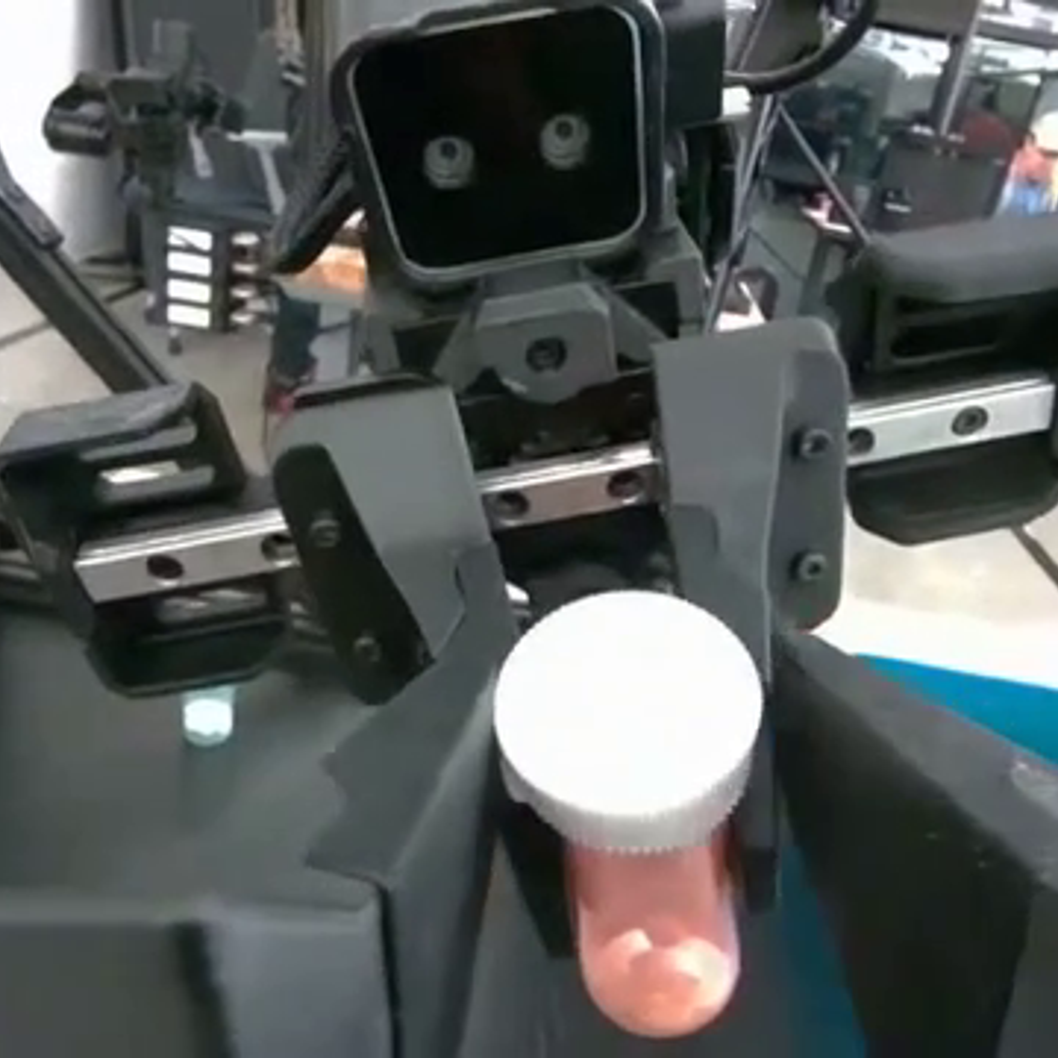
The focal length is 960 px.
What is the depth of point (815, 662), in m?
0.096
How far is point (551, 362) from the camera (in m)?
0.164
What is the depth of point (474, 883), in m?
0.087
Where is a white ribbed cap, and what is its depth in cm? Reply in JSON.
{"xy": [624, 695], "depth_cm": 9.1}
